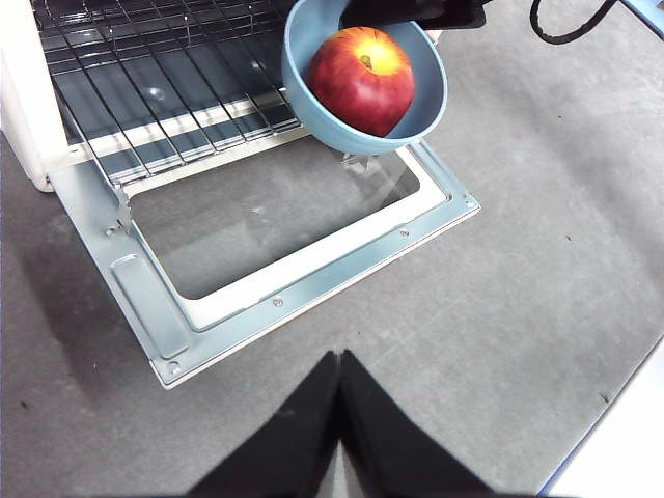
<question>Within 5 centimetres, is the end effector aimed at the oven? True or false?</question>
<answer>False.</answer>
<question>how far ahead of the gripper tips is the bowl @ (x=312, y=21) along its axis
Give it in centimeters. Reply in plain English.</question>
<answer>Close to 27.3 centimetres.</answer>
<question>whats the distance to the apple from the gripper fingers
Give it in centimeters. Reply in plain English.</question>
<answer>I'd put it at 24.8 centimetres.</answer>
<question>Check whether the bowl lies right of the TCP. True or false?</question>
<answer>False.</answer>
<question>Tell me how much farther the gripper must advance to line up with the oven. Give it in centimeters. Reply in plain English.</question>
<answer>The oven: 25.8 centimetres.</answer>
